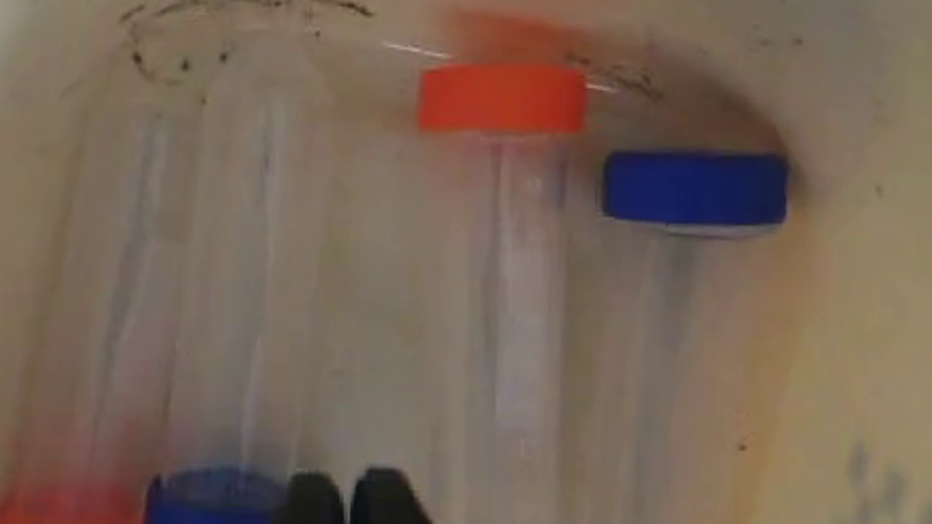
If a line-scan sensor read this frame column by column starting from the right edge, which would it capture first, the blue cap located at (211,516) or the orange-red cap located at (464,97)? the orange-red cap
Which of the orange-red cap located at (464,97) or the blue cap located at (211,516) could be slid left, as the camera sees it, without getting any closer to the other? the blue cap
